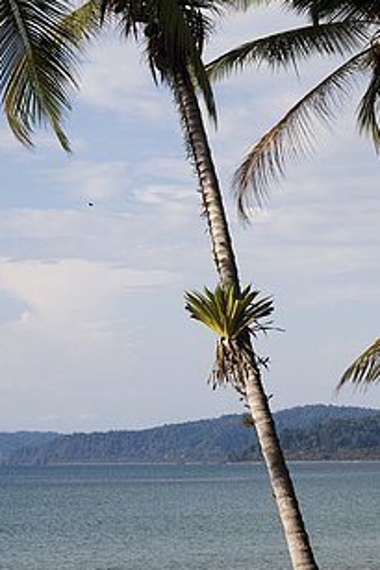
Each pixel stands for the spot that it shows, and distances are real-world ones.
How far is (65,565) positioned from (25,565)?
1559 mm

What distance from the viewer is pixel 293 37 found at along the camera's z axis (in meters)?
18.2

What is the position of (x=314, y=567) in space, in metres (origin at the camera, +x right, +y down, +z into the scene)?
(1.32, 3.00, 13.77)

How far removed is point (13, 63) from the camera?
473 inches

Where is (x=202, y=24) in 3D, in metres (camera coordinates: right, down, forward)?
(0.16, -3.07, 14.66)

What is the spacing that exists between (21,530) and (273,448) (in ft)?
183

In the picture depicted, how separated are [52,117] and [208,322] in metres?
2.95

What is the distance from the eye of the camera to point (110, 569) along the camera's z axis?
43.6 meters

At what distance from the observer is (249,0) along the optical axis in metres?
20.6

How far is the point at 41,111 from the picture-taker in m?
12.0

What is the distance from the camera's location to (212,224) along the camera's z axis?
14462 millimetres

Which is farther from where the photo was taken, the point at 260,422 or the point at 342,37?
the point at 342,37

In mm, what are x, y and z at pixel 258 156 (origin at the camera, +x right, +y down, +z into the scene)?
(1050, -1970, 19192)

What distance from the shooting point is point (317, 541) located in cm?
5380

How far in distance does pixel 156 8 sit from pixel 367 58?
7.49 m

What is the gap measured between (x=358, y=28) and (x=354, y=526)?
1930 inches

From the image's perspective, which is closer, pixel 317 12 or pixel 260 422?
pixel 260 422

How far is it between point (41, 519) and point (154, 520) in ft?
26.7

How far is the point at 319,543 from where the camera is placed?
52.5 m

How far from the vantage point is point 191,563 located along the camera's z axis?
4445 centimetres
